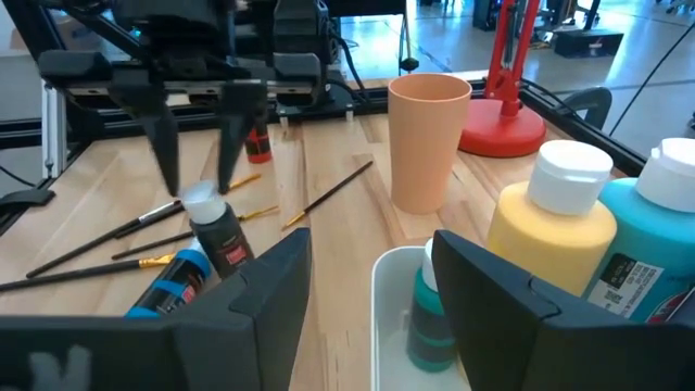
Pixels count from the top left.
The alignment correction needed for the small blue bottle @ (643, 280) in the gripper's own frame is 123 millimeters right and 34 millimeters down.
On the wrist cam picture, the white cap @ (570, 175) is away from where the fingers aim, vertically, by 15 millimeters up.
Looking down the gripper's axis, the fingertips are behind the small blue bottle @ (643, 280) by 37 millimeters.
Relative to the gripper, the white cap @ (570, 175) is on the right.
The sideways correction needed to align the end effector with the yellow bottle @ (551, 234) is 76 millimeters right.
